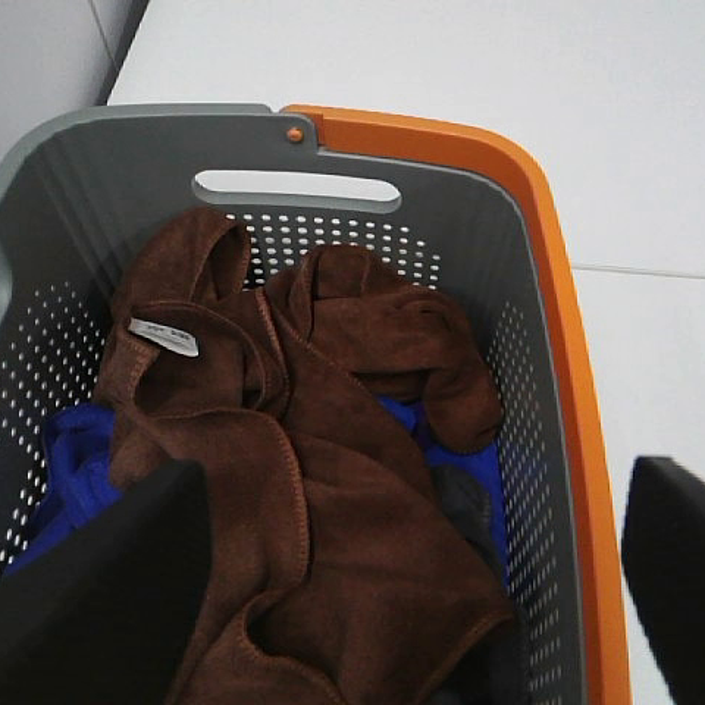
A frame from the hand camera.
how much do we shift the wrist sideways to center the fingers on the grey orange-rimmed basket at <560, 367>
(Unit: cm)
Right by 6.5cm

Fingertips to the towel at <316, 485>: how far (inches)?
9.6in

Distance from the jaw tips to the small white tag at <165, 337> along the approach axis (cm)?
23.3cm

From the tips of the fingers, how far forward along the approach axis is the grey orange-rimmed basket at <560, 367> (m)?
0.181m

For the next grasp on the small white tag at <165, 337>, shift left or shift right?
Left

